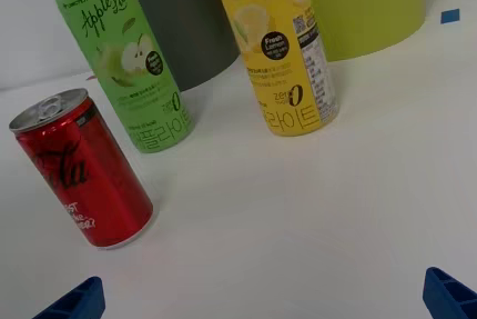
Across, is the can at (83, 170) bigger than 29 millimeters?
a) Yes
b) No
a) Yes
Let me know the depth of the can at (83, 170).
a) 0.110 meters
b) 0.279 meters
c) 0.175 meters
b) 0.279 meters
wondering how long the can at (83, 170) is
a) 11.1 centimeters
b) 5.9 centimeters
a) 11.1 centimeters
